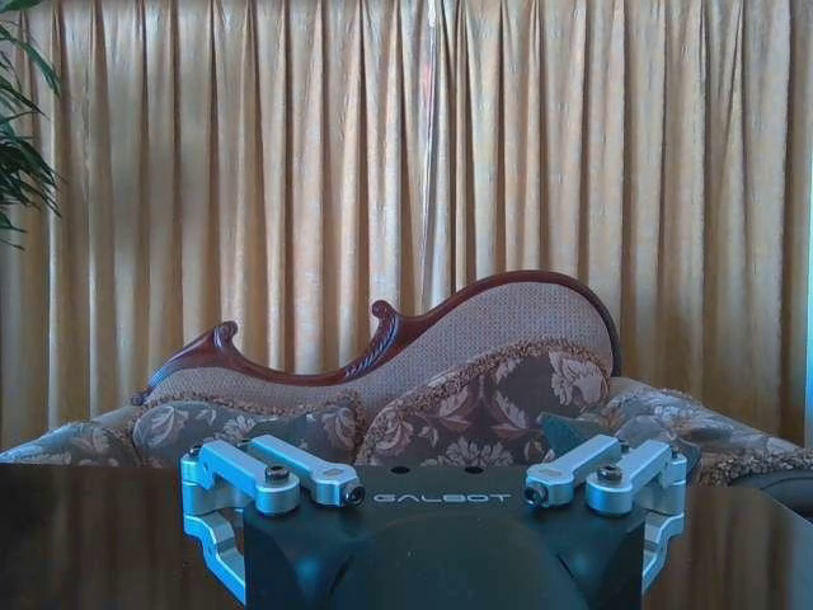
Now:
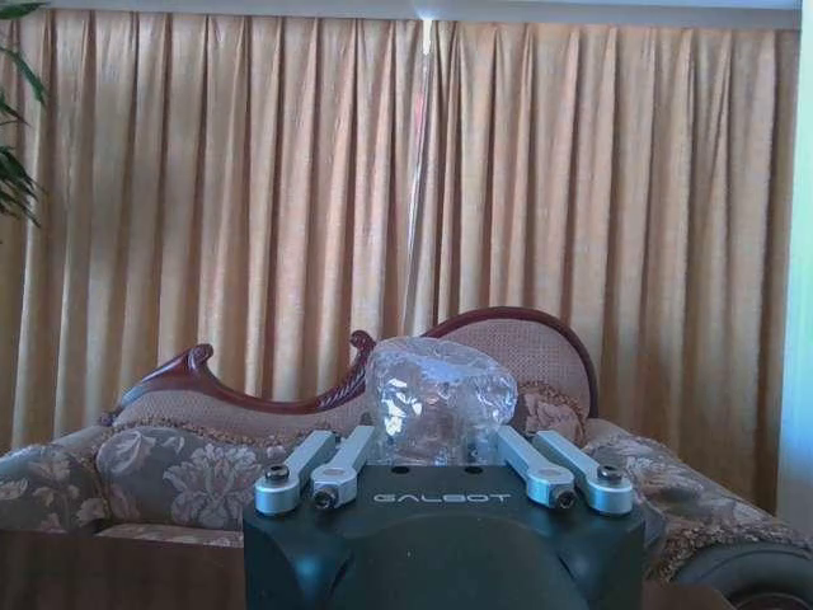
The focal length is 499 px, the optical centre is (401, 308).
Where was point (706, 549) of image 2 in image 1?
[742, 479]
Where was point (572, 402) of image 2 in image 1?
[596, 358]
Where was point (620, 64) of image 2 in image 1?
[629, 23]
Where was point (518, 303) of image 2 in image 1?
[535, 266]
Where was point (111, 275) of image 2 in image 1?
[132, 262]
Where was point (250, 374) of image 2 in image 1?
[273, 351]
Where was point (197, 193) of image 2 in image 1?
[212, 177]
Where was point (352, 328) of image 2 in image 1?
[371, 301]
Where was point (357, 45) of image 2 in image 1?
[362, 19]
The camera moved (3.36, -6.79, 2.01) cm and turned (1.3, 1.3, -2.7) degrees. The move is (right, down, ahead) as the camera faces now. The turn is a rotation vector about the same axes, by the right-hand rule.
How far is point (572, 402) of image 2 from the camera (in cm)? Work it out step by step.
In image 1: (596, 358)
Lens distortion: small
Corrected for the turn = (596, 358) rotated by (-1.3, -1.3, 2.7) degrees = (581, 378)
Disparity in y = 378 - 402 = -24 px
Pixels from centre = 378 - 308 = 70 px
Depth = (focal length * move down - pixels from centre * move ahead) / disparity = (499 * (-6.79) - 70 * 2.01) / (-24) = (-3388.21 - 140.7) / (-24) = -3528.91 / (-24) = 147.0 cm
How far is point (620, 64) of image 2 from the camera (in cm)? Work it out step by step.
In image 1: (629, 23)
Lens distortion: small
Corrected for the turn = (629, 23) rotated by (-1.3, -1.3, 2.7) degrees = (625, 51)
Disparity in y = 51 - 64 = -13 px
Pixels from centre = 51 - 308 = -257 px
Depth = (focal length * move down - pixels from centre * move ahead) / disparity = (499 * (-6.79) - (-257) * 2.01) / (-13) = (-3388.21 - (-516.57)) / (-13) = -2871.64 / (-13) = 220.9 cm
